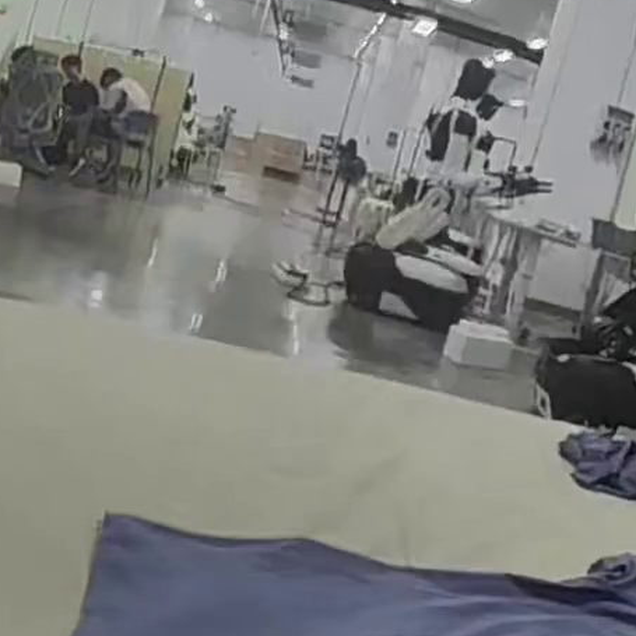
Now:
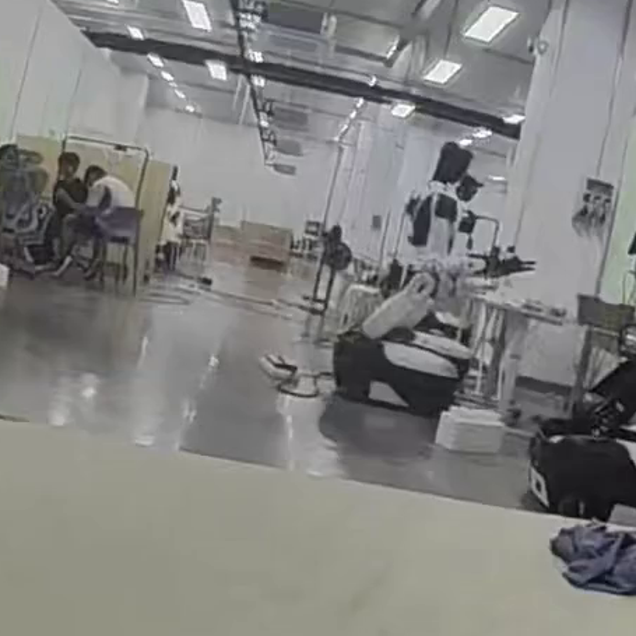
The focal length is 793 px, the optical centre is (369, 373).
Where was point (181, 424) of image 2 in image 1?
[189, 325]
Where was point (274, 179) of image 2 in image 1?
[291, 91]
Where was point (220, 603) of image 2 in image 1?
[238, 474]
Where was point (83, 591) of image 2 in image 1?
[104, 456]
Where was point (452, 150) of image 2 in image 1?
[474, 68]
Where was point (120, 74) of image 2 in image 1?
out of view
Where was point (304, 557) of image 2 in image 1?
[319, 438]
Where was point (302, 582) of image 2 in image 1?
[318, 460]
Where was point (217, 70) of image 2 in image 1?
out of view
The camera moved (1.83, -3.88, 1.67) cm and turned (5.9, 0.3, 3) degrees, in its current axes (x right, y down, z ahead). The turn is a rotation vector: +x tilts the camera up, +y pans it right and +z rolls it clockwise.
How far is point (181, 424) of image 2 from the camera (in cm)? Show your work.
In image 1: (189, 325)
Lens distortion: small
With the camera's turn undone = (189, 325) rotated by (-5.9, -0.3, -3) degrees = (185, 416)
Shift in y = 416 - 424 = -8 px, too small to triangulate
Depth by eye ≈ 324.7 cm
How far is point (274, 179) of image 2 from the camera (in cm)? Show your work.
In image 1: (291, 91)
Lens distortion: too large to triangulate
Depth by eye ≈ 789.2 cm
